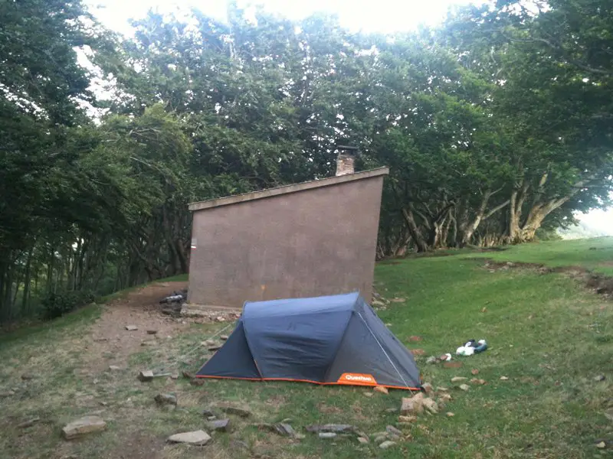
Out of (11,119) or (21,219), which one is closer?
(11,119)

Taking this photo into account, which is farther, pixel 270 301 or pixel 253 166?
pixel 253 166

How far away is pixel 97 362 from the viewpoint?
11477 mm

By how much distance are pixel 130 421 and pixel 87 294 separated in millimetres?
14187

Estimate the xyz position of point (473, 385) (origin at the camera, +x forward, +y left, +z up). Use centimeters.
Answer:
(917, -290, -272)

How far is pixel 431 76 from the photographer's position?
2877cm

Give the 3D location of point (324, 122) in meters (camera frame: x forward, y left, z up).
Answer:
(28.53, -0.97, 5.81)

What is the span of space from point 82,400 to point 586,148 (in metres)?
13.4

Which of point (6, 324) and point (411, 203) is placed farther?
point (411, 203)

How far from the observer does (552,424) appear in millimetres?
6859

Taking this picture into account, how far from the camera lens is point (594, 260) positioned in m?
18.8

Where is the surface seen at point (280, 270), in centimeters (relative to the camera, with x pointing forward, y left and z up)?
(1684, 82, -131)

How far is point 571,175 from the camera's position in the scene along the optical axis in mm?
25219

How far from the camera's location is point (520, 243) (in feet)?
98.7

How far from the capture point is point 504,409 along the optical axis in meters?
7.69

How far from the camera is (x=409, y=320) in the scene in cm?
1568

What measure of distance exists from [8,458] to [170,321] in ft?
33.2

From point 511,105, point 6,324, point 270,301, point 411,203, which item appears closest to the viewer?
point 270,301

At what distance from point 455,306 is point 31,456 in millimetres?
12582

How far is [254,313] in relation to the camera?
406 inches

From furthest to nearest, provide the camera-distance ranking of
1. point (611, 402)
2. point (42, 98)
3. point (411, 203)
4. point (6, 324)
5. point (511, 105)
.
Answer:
point (411, 203) > point (6, 324) > point (511, 105) > point (42, 98) > point (611, 402)

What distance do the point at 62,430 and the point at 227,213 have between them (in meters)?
10.5

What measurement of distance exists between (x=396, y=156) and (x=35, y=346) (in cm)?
2035
